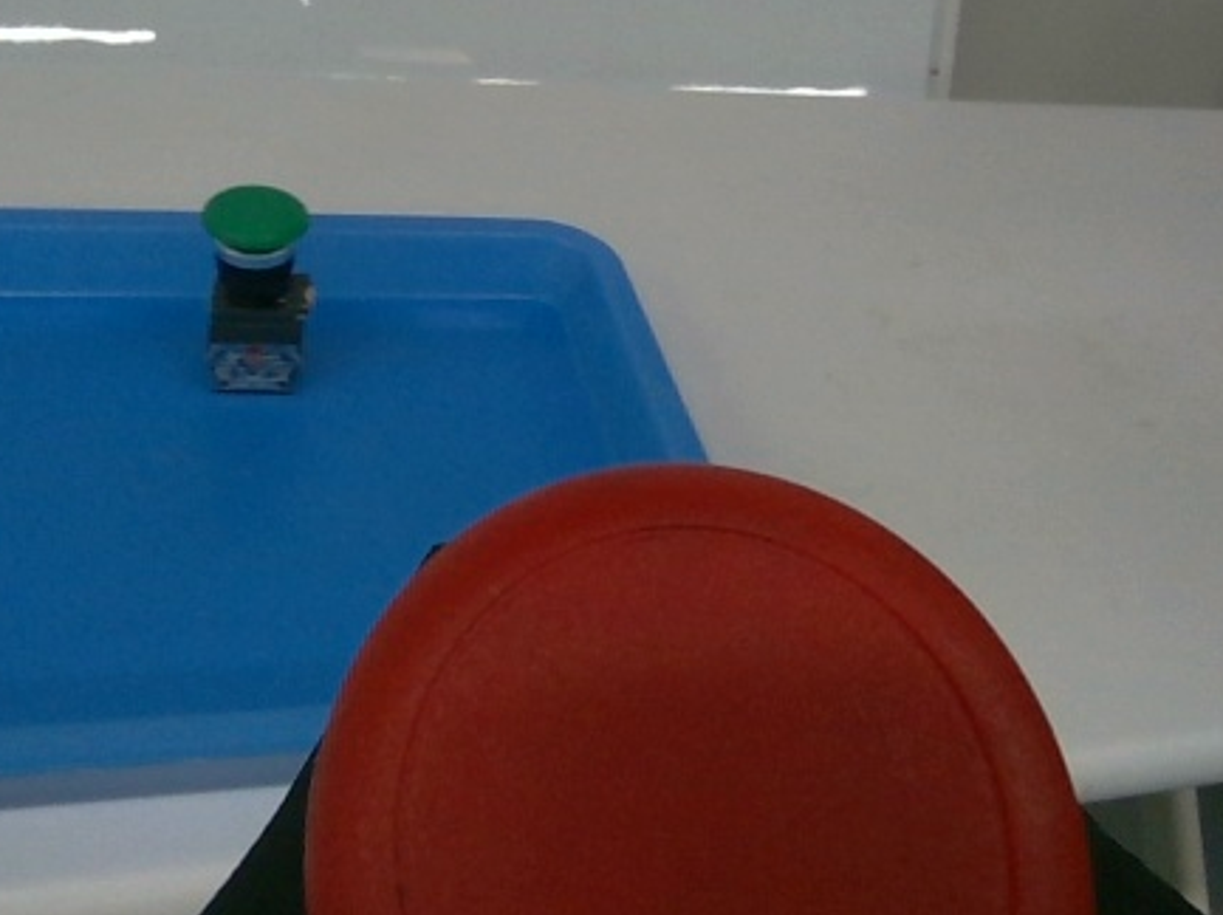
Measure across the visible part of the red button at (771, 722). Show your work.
Actual size: about 4.1 cm
Endpoints: (329, 722), (1049, 722)
Size in pixels = 1049 - 329 = 720 px
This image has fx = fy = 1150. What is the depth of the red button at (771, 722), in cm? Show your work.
Distance from the camera = focal length * actual size / size in pixels = 1150 * 4.1 / 720 = 6.5 cm
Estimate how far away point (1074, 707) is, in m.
0.390
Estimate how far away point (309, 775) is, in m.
0.068
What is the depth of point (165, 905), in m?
0.299
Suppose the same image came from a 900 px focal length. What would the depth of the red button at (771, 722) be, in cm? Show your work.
Distance from the camera = focal length * actual size / size in pixels = 900 * 4.1 / 720 = 5.1 cm
